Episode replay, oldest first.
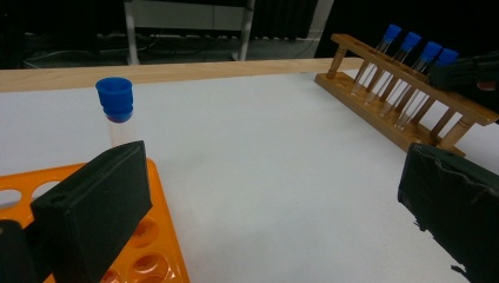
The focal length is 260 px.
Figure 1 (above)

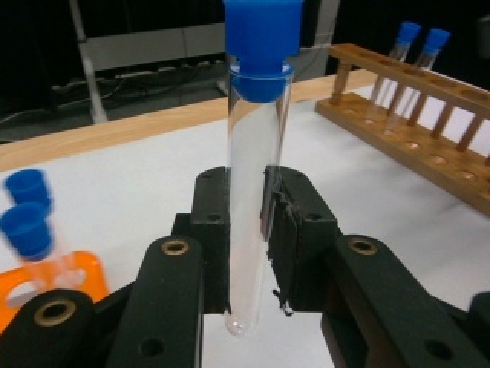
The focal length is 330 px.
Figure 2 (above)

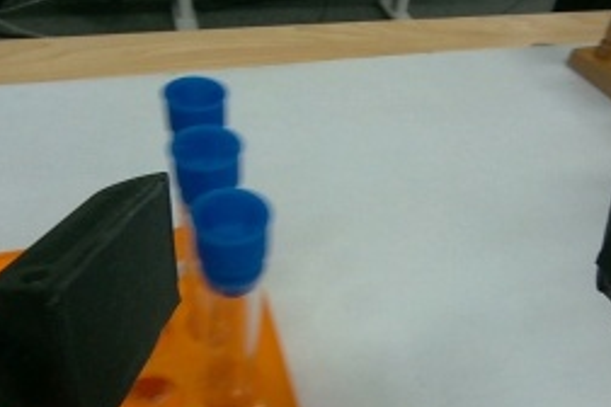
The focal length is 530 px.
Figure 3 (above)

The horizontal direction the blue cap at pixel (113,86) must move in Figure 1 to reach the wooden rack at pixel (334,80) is right.
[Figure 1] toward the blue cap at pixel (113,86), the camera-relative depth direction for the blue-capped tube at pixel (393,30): closer
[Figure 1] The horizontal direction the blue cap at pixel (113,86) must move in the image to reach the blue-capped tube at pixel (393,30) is right.
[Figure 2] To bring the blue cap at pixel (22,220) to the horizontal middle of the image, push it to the right.
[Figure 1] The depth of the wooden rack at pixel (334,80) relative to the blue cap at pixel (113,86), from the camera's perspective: farther.
